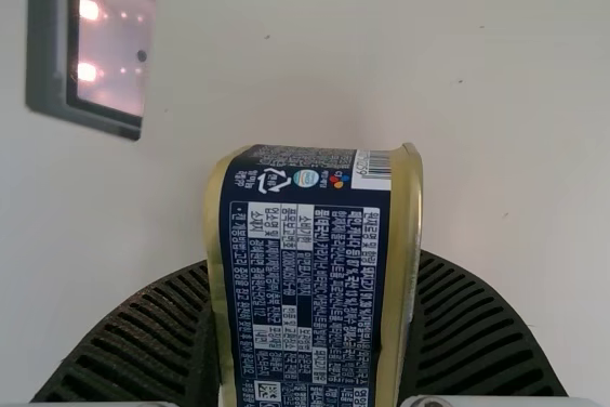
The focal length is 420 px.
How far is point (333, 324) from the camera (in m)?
0.10
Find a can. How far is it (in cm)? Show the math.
Position in the image: (314, 227)
Edges: (212, 308), (412, 308)
Span in pixels = 412 - 212 = 200 px
Physical span ≈ 4.8 cm
Distance from the camera = focal length · physical span / span in pixels = 420 · 4.8 / 200 = 10.1 cm
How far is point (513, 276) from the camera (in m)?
0.17
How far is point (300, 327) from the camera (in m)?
0.10
